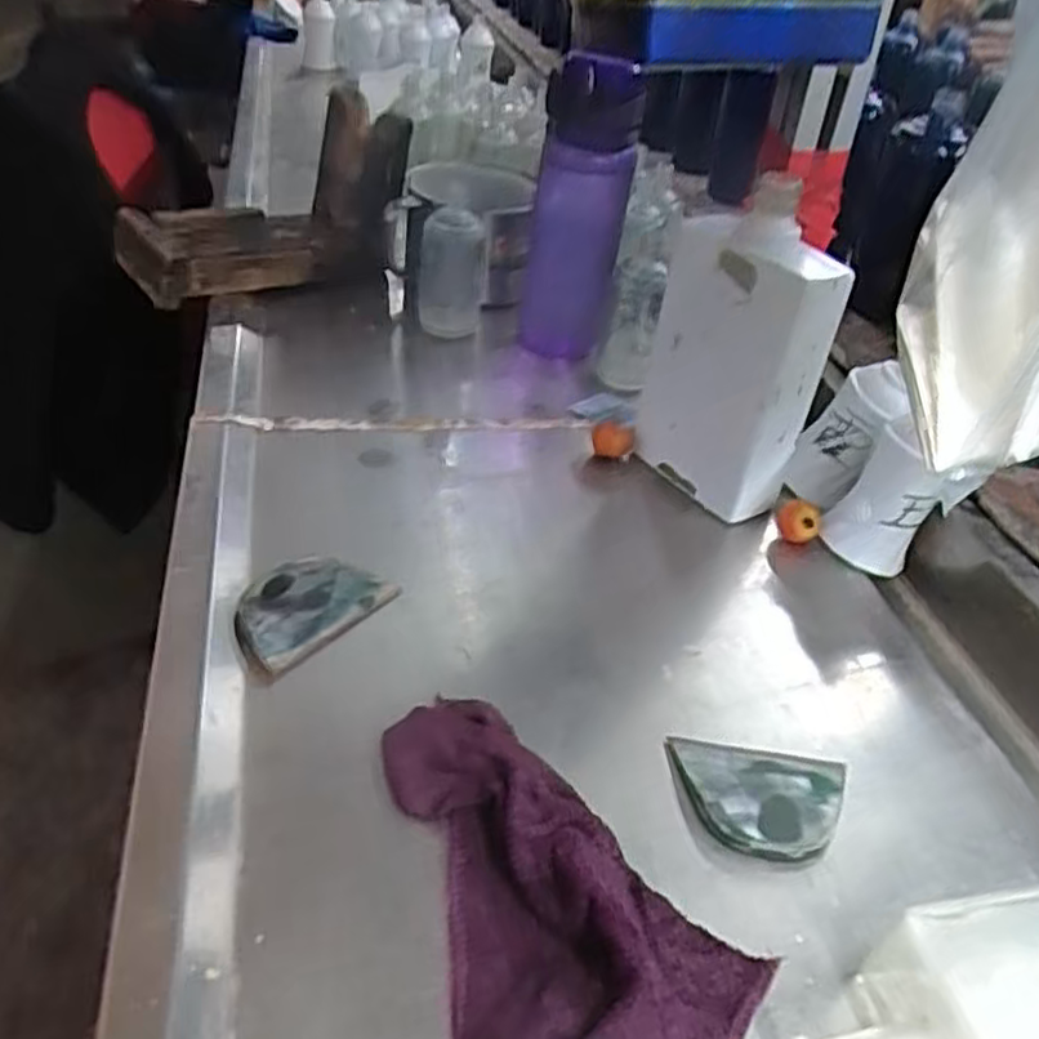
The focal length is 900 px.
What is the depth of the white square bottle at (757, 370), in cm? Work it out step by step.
Edge pixels: (796, 177), (689, 498)
True size: about 22.1 cm
Apparent size = sqrt((796 - 689)^2 + (498 - 177)^2) = 338 px
Depth = focal length * true size / apparent size = 900 * 22.1 / 338 = 58.8 cm
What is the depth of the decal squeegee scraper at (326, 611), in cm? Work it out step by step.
Edge pixels: (249, 666), (379, 576)
True size: about 8.4 cm
Apparent size = sqrt((379 - 249)^2 + (666 - 576)^2) = 158 px
Depth = focal length * true size / apparent size = 900 * 8.4 / 158 = 47.8 cm
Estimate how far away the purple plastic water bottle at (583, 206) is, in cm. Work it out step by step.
Edge pixels: (602, 56), (561, 359)
True size: about 24.3 cm
Apparent size = sqrt((602 - 561)^2 + (359 - 56)^2) = 306 px
Depth = focal length * true size / apparent size = 900 * 24.3 / 306 = 71.5 cm
